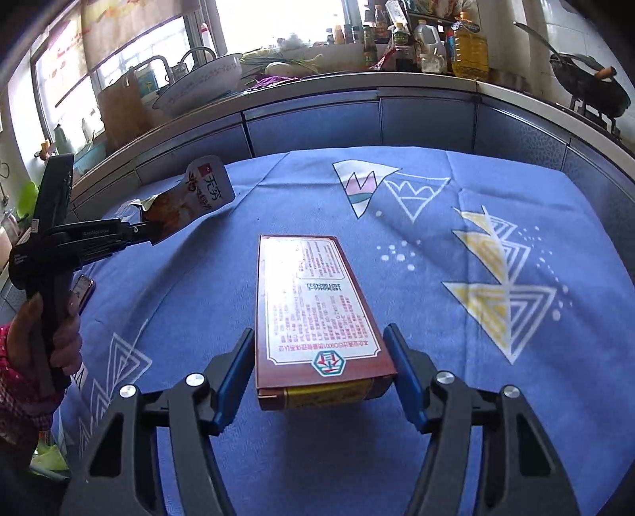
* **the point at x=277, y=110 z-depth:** 54.2 cm
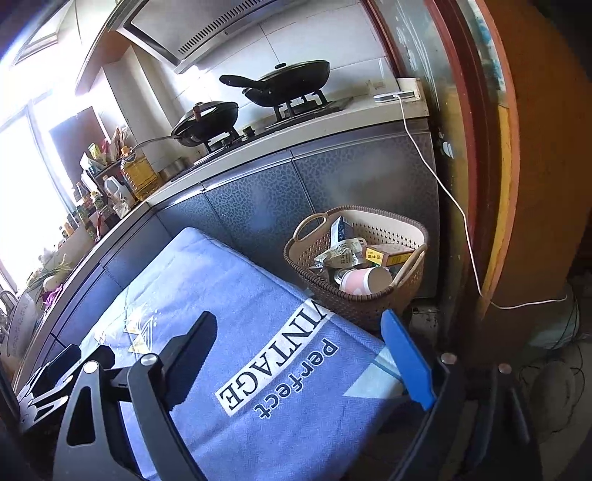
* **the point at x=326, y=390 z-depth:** 17.3 cm
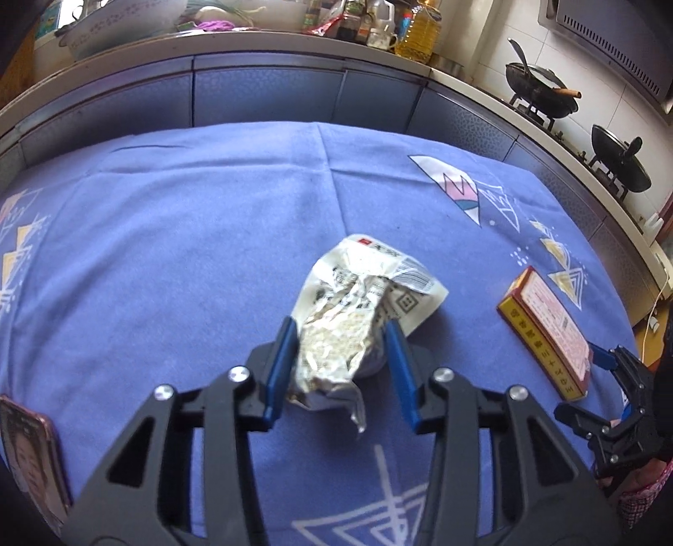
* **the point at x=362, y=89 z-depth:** 62.5 cm
